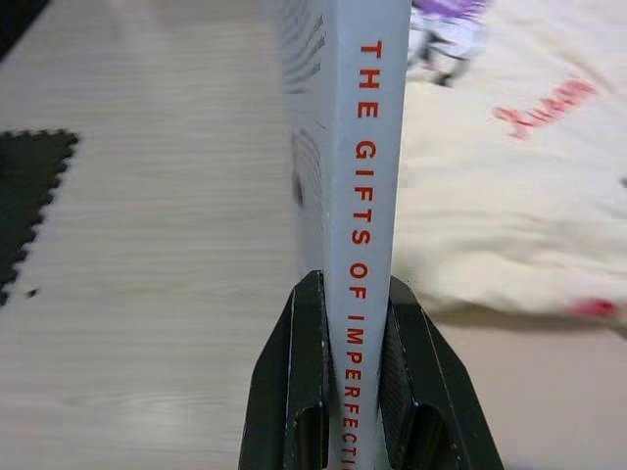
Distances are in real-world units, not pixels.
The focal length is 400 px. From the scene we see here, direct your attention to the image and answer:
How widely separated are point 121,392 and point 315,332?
34.43 inches

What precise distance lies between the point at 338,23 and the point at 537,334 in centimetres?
33.7

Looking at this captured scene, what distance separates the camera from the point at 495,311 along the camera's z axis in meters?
0.336

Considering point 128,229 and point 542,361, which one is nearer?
point 542,361

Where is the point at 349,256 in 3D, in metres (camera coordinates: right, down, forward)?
(0.006, 0.004, 0.073)

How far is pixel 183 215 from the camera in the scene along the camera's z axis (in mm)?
965

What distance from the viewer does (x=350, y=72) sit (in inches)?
2.57

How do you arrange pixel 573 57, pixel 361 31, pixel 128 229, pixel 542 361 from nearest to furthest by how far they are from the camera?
pixel 361 31, pixel 542 361, pixel 573 57, pixel 128 229

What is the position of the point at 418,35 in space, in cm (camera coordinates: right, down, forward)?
(12.1, -23.1, 46.8)

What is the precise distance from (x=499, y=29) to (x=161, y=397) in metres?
0.817

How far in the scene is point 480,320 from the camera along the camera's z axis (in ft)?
1.096

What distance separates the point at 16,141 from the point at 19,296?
1.683ft

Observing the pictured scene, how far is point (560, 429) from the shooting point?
301 mm

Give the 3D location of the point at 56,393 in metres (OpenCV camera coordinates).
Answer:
(-0.519, 0.319, 0.810)

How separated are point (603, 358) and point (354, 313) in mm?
335

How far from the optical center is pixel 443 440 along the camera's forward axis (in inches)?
2.46

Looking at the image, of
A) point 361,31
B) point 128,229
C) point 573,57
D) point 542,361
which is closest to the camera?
point 361,31

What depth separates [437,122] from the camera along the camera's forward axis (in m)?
0.405

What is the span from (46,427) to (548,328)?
90.3cm

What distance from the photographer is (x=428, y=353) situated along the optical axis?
0.234ft

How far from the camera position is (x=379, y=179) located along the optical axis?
0.070 metres

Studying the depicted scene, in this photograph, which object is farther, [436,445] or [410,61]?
[410,61]

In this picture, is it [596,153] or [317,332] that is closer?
[317,332]
